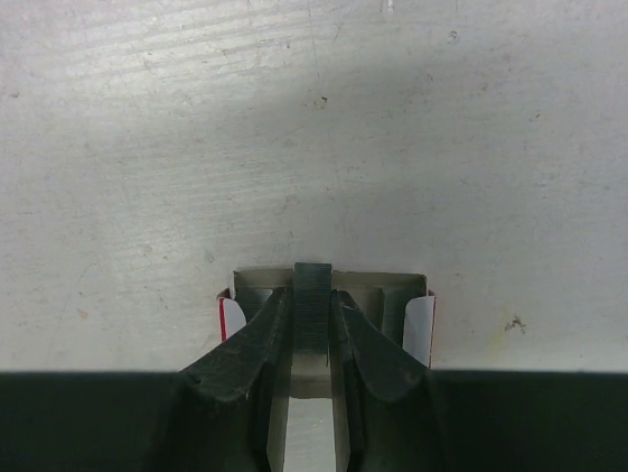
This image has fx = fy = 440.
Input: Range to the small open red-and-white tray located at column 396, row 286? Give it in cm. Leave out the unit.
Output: 15.3
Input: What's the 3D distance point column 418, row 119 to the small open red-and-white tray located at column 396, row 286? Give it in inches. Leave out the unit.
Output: 2.2
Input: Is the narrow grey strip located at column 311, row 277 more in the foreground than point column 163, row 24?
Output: No
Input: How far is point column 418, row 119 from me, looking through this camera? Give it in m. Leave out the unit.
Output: 0.136
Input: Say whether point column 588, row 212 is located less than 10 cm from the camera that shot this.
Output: No
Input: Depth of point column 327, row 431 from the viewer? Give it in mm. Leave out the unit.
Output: 172
